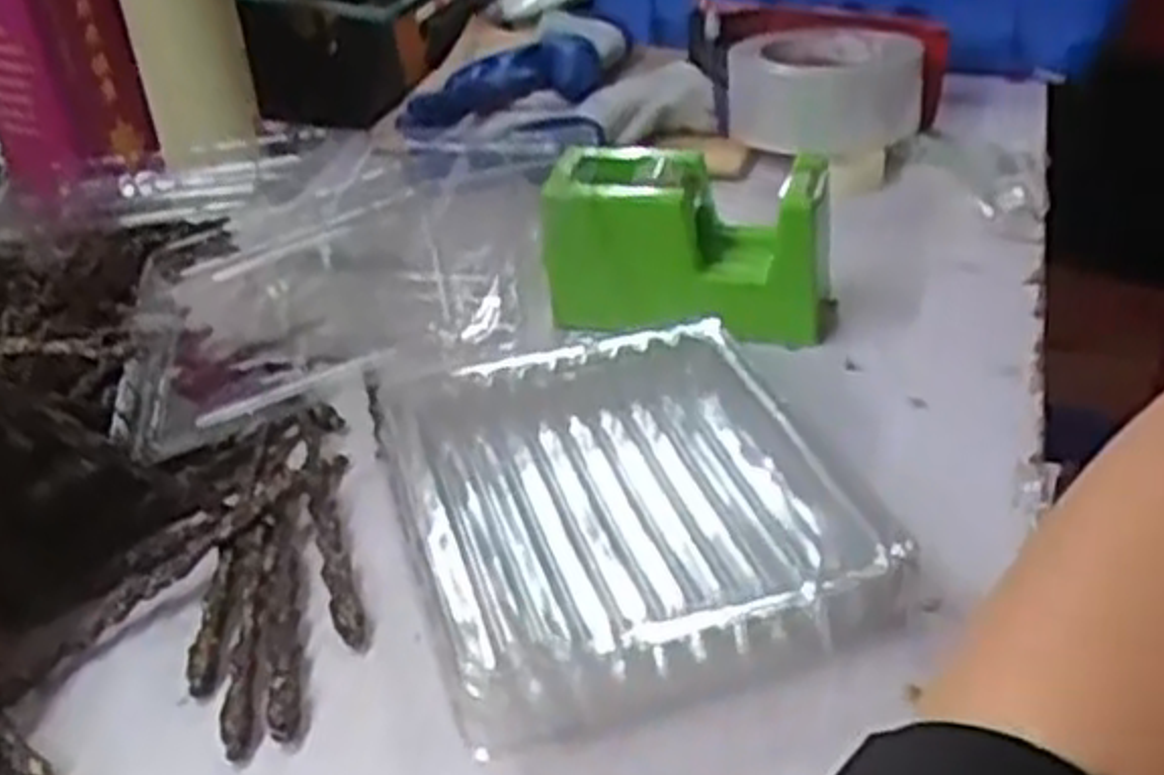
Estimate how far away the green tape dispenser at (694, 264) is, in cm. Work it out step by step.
Endpoints: (541, 238), (830, 253)
Physical span ≈ 13.8 cm
Span in pixels = √((830 - 541)² + (253 - 238)²) = 289 px
Focal length ≈ 1330 px
Distance = focal length × physical span / span in pixels = 1330 × 13.8 / 289 = 63.5 cm
